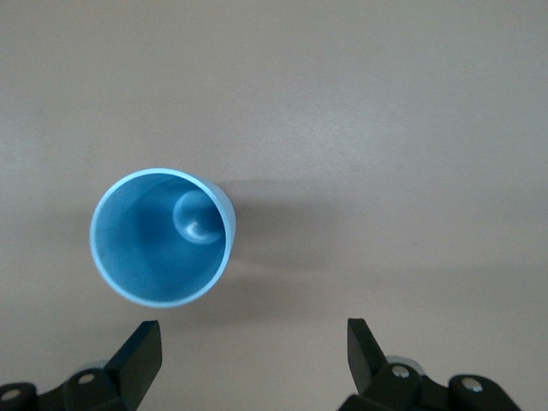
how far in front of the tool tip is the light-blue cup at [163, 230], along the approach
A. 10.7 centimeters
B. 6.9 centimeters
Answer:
A.
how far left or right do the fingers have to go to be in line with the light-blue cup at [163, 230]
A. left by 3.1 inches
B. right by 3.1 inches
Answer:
A.
